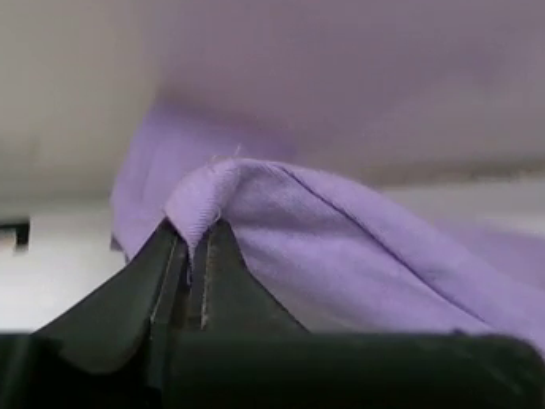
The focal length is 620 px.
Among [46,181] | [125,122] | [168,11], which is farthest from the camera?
[46,181]

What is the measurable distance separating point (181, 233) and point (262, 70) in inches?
13.77

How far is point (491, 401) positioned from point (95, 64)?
17.29 inches

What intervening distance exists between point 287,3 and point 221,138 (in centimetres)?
15.4

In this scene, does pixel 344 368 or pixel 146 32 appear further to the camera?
pixel 146 32

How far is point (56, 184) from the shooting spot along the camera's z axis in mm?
595

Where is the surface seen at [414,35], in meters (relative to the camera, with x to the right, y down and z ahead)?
(0.100, -0.120, 0.442)

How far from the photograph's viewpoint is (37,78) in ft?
1.45

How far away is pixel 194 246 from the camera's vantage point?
4.73 inches

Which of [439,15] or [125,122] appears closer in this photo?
[439,15]

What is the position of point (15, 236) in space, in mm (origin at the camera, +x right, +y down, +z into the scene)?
(-255, 32, 600)

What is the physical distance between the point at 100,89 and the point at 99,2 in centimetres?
9.5

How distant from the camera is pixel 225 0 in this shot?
391 mm

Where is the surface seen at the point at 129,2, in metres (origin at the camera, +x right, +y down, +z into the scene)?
(-0.091, -0.129, 0.382)

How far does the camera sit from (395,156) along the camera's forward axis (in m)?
0.61

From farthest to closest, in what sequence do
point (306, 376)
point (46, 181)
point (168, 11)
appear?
point (46, 181), point (168, 11), point (306, 376)

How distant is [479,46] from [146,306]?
1.409ft

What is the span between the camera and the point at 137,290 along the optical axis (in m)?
0.10

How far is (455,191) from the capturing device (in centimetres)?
65.4

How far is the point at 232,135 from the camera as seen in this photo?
0.53 meters

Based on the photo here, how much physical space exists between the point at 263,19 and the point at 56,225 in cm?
32.3

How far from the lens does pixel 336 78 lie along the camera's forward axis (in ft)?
1.57

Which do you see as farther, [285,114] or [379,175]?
[379,175]
